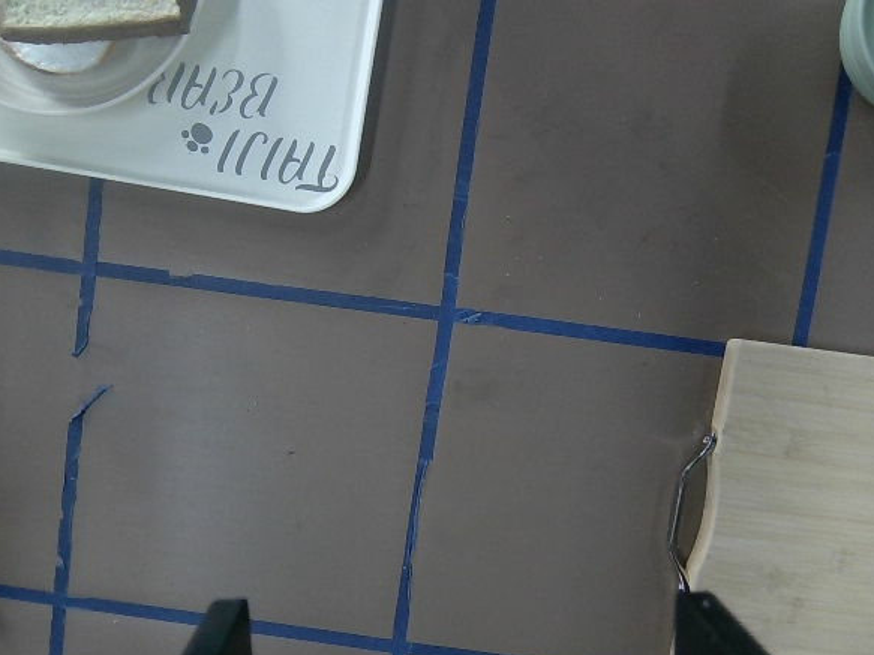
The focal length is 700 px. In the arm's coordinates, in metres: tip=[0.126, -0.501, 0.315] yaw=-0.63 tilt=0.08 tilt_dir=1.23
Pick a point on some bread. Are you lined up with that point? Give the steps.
Bread: pixel (24, 21)
Where the gripper would land: (436, 427)
Error right in the picture ≈ -0.236 m
Error up in the picture ≈ 0.250 m
Picture right, in the arm's axes = (cos(yaw), sin(yaw)) = (cos(-0.63), sin(-0.63)) = (0.808, -0.589)
Picture up, in the arm's axes = (-sin(yaw), cos(yaw)) = (0.589, 0.808)
Move = error right × picture right + error up × picture up = -0.236 × (0.808, -0.589) + 0.250 × (0.589, 0.808) = (-0.043, 0.341) m
Goal = tip + move = (0.126, -0.501) + (-0.043, 0.341) = (0.083, -0.160) m
Distance to move = √((-0.043)² + 0.341²) = 0.344 m
Lined up (within 0.02 m)? 0.344 ≥ 0.02, so no
